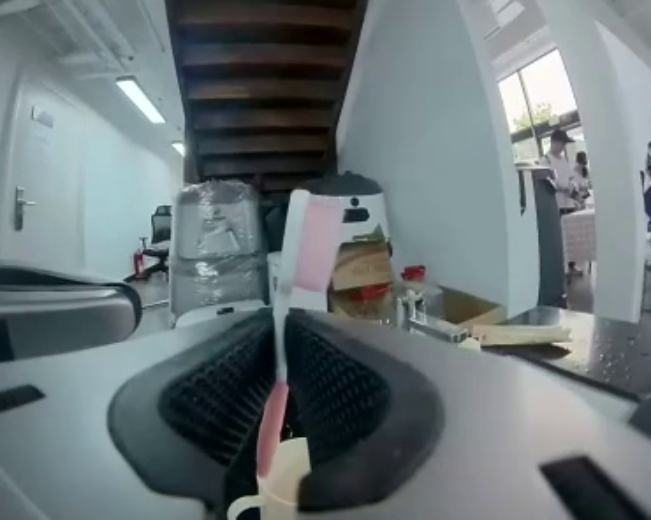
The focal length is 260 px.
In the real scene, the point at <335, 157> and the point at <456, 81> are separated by 1.64 m, point to point.
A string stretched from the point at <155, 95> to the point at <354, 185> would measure 2.83 m.
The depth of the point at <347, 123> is 2.10 m.
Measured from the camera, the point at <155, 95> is 2.38 m away.
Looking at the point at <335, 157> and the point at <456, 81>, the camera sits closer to the point at <456, 81>.
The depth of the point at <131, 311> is 0.11 m.
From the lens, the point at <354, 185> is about 1.51 m away.
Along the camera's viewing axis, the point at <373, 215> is 1.53 m out.
